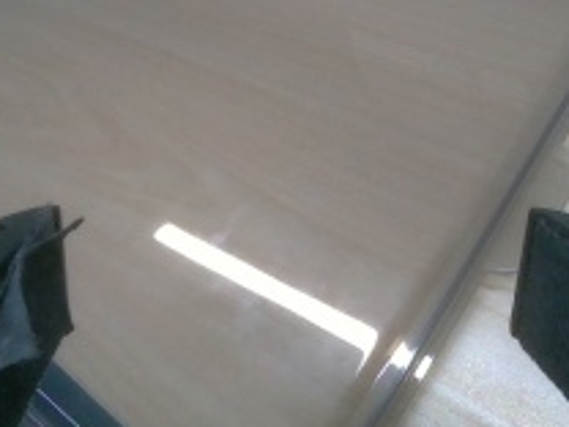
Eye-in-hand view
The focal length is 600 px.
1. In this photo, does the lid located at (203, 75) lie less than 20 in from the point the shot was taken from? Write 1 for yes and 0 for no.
1
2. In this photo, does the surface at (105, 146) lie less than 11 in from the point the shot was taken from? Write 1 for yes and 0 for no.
1
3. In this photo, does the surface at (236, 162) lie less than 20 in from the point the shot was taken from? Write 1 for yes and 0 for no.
1
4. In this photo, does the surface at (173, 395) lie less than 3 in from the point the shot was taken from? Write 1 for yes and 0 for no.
0
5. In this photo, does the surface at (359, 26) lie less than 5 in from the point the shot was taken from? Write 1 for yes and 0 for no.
0
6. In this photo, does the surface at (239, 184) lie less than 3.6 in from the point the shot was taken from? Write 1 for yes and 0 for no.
0
